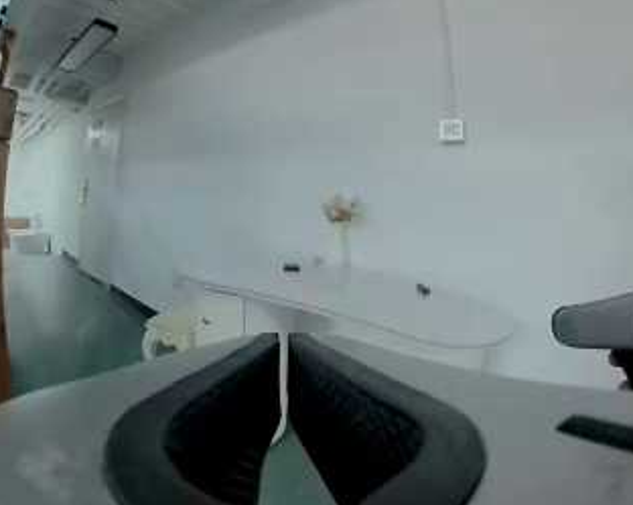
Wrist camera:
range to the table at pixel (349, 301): 920mm.
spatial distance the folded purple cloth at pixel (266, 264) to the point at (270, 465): No folded purple cloth in this image.
